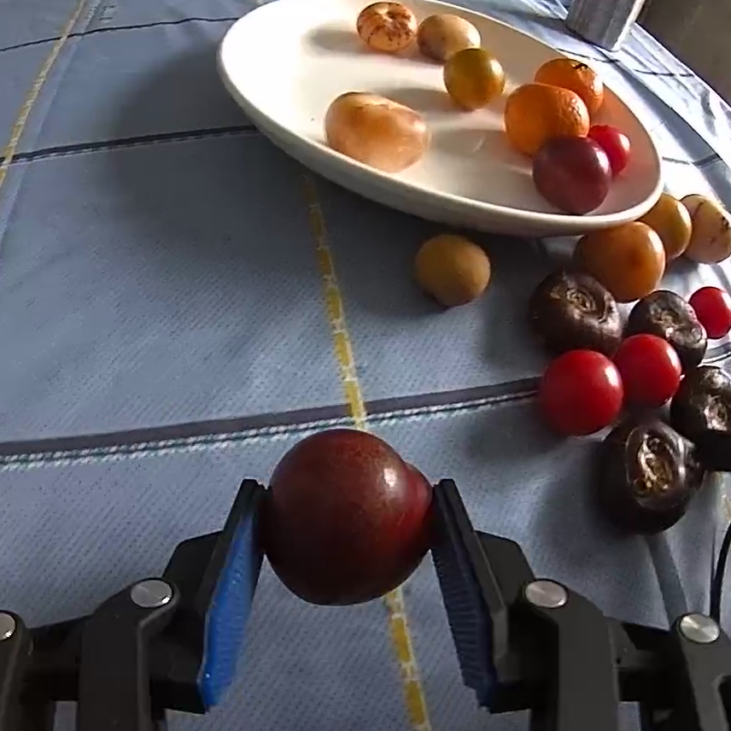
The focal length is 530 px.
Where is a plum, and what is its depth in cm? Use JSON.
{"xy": [351, 525], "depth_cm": 9.8}
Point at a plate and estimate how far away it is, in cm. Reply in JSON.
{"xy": [283, 60], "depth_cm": 26.8}
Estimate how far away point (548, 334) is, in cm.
19.7
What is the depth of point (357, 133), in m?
0.199
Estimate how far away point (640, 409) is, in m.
0.187
